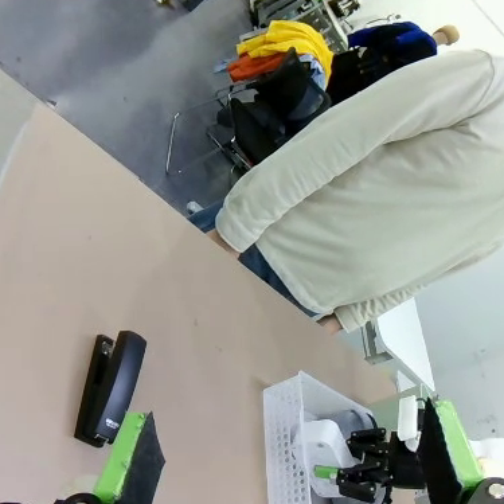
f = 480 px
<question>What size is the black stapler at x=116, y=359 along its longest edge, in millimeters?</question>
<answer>around 122 millimetres</answer>
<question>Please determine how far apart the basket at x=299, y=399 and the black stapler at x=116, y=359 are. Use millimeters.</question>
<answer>~330 millimetres</answer>
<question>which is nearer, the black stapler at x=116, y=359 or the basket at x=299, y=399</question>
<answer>The black stapler sits closer.</answer>
